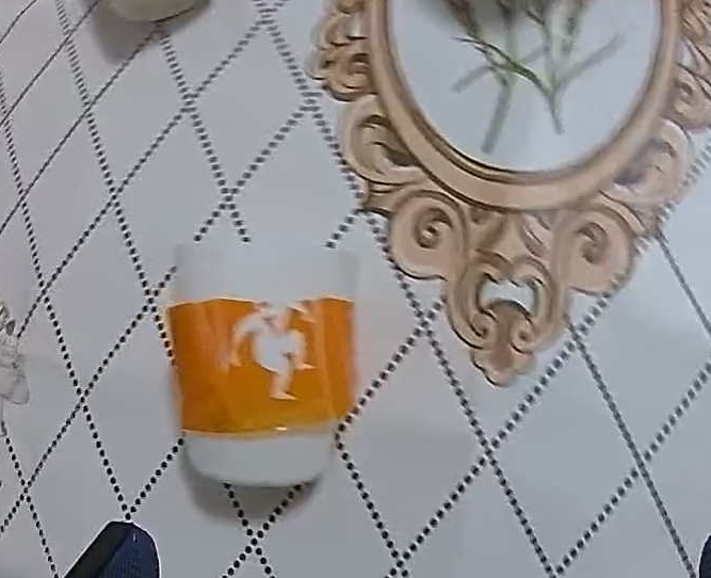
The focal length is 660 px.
what is distance of the worktop seen at (x=646, y=417) to the camera
Answer in centimeters. Answer in a sentence.
Answer:
Seen from the camera, the worktop seen at (x=646, y=417) lies at a depth of 26.7 cm.
How much distance separates the camera from the spot at (x=11, y=242) in centimeters? Answer in a sentence.
Answer:
Judging by eye, the spot at (x=11, y=242) is 34.9 cm from the camera.
Range to the spot at (x=469, y=370) in centimeters? Tell me briefly.
Answer:
The spot at (x=469, y=370) sits 28.6 cm from the camera.
Could you estimate how far the spot at (x=582, y=80) is from the camera in centimeters? Answer in a sentence.
Answer:
The spot at (x=582, y=80) appears at a camera distance of 30.4 cm.
What's nearer the camera in this picture, the spot at (x=357, y=15) or the spot at (x=237, y=436)? Answer in a sentence.
Answer:
When the spot at (x=357, y=15) and the spot at (x=237, y=436) are compared by distance to the camera, the closer is the spot at (x=237, y=436).
Need depth of the spot at (x=520, y=252) from the camera. Answer in centimeters. Answer in a sentence.
Answer:
From where the picture was taken, the spot at (x=520, y=252) is about 29.1 cm away.
distance from the spot at (x=357, y=15) to the worktop seen at (x=646, y=417) in centimeters? Answer in a sentence.
Answer:
The distance of the spot at (x=357, y=15) from the worktop seen at (x=646, y=417) is about 25.1 cm.
